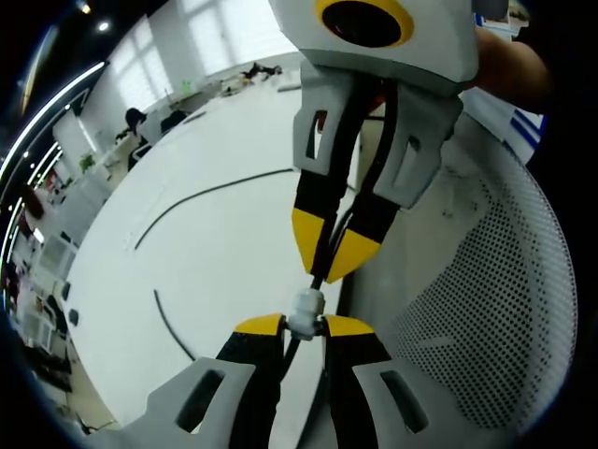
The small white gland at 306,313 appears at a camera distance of 0.108 m.
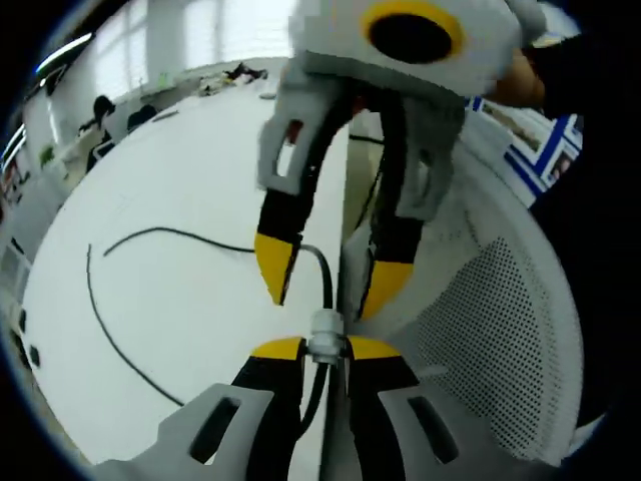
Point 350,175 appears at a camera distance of 1.738 m.
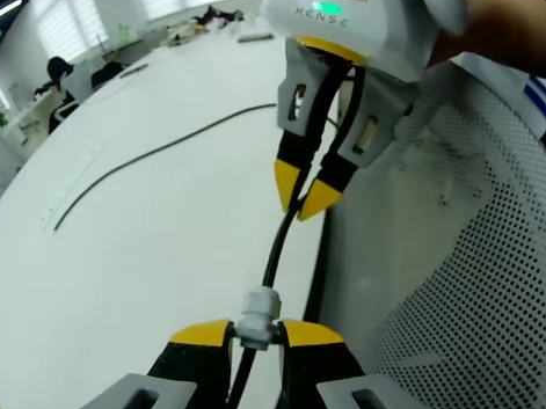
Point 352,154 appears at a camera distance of 0.141 m.
